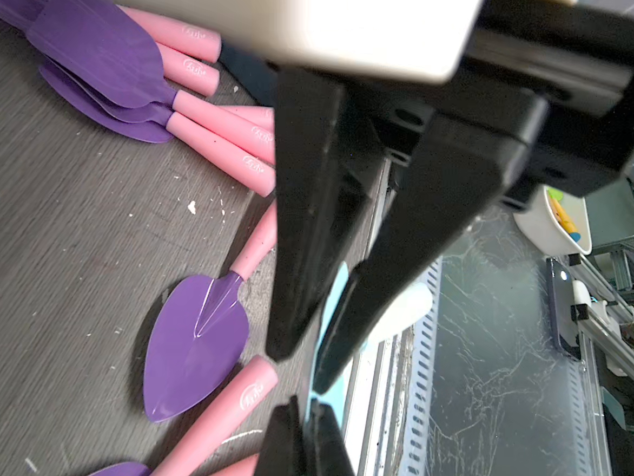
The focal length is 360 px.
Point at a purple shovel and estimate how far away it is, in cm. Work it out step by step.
Position in the image: (201, 330)
Edge pixels: (169, 296), (248, 323)
Apparent span = √((248 − 169)² + (323 − 296)²) = 83 px
Actual span ≈ 6.6 cm
Distance from the camera = focal length × actual span ÷ apparent span = 360 × 6.6 ÷ 83 = 28.6 cm
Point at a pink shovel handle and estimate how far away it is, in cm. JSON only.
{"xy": [244, 392], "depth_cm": 25.7}
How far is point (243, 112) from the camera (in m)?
0.335
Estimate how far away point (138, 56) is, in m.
0.293
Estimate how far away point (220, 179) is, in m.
0.333
